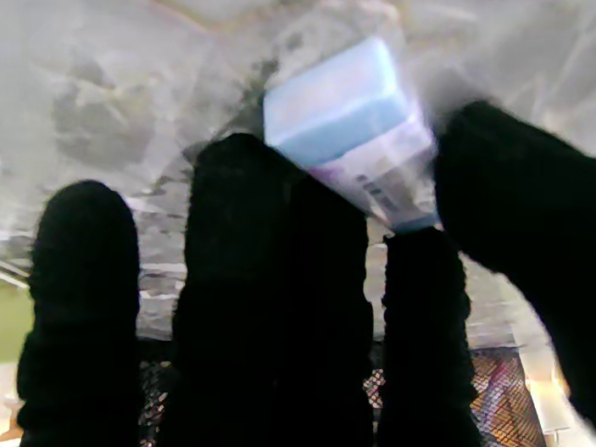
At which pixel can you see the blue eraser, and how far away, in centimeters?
(348, 125), 7.0 centimetres
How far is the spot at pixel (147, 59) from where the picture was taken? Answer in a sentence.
I'd estimate 6.6 centimetres.
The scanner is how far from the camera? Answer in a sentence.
The camera can't see the scanner from here.
